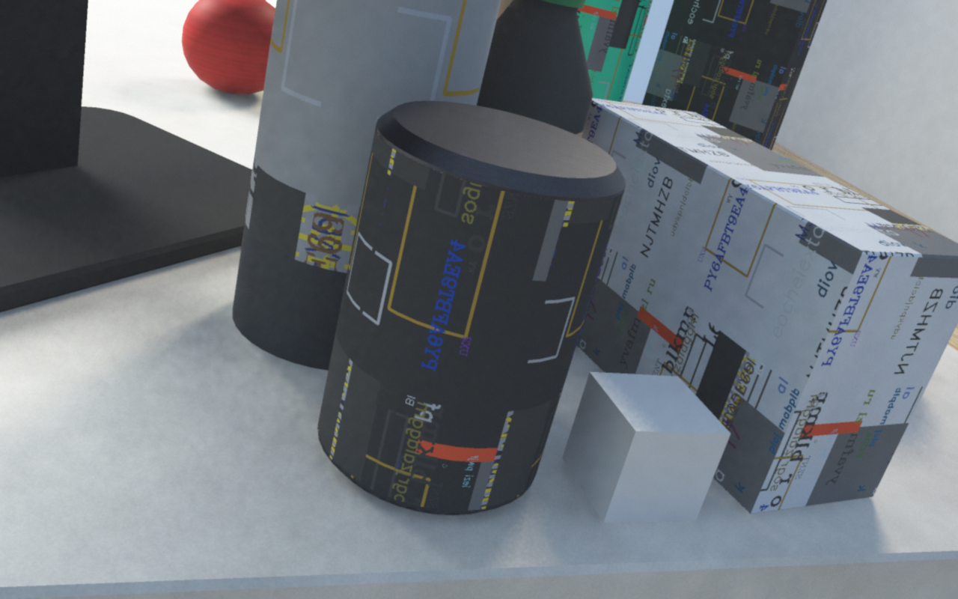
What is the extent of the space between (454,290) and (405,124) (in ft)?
0.156

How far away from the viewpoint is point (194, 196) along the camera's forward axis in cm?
44.7

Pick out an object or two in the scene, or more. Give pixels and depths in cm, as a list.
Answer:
- cube (644, 448): 29.4 cm
- box (768, 303): 32.1 cm

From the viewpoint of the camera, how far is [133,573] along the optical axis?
237 millimetres

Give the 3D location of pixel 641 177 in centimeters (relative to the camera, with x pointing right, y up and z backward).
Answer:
(6.5, 4.9, -38.1)

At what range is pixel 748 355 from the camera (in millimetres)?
329

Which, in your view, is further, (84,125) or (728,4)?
(728,4)

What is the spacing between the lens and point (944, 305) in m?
0.320

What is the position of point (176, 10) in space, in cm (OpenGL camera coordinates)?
(-28.4, 27.1, -88.7)

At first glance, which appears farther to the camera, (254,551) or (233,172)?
(233,172)

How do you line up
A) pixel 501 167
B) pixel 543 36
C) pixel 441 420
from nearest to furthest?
pixel 501 167 → pixel 441 420 → pixel 543 36

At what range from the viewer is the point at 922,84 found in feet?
14.812

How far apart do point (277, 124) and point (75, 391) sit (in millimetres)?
109

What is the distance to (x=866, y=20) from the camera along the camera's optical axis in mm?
4892

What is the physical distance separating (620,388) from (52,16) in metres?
0.289

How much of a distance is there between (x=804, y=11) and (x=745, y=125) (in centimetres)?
7.9

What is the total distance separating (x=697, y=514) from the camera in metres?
0.315

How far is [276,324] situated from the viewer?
0.345 meters
